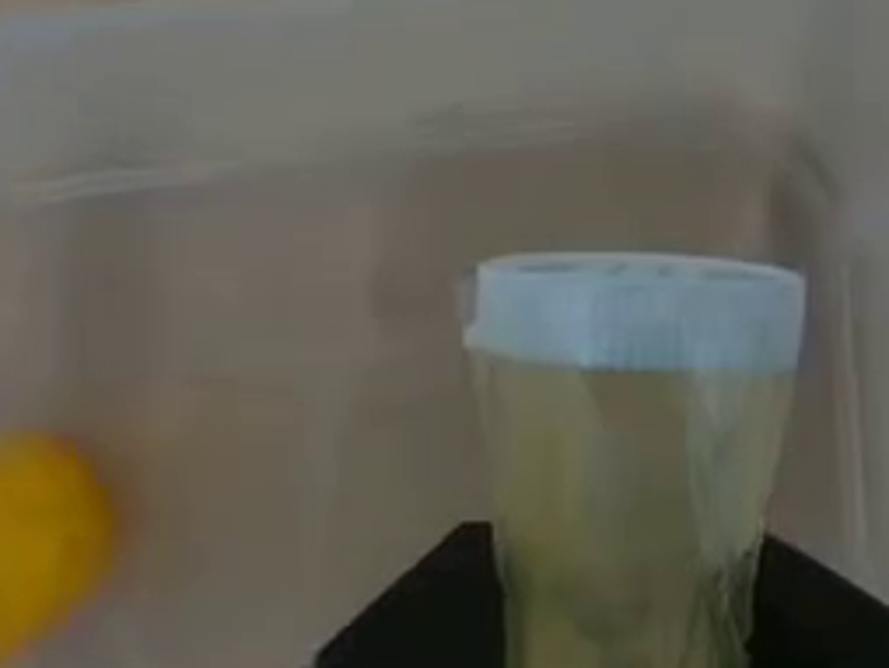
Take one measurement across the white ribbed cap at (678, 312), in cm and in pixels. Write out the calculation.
Real size ≈ 2.8 cm
Opposite edges: (474, 308), (803, 315)
Apparent size = √((803 - 474)² + (315 - 308)²) = 329 px
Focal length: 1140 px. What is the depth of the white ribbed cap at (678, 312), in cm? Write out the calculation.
Distance from the camera = focal length × real size / apparent size = 1140 × 2.8 / 329 = 9.7 cm
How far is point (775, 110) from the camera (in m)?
0.129
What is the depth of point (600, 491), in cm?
9.1
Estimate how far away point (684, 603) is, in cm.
9.3
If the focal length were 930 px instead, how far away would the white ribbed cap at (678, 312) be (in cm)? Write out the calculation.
Distance from the camera = focal length × real size / apparent size = 930 × 2.8 / 329 = 7.9 cm
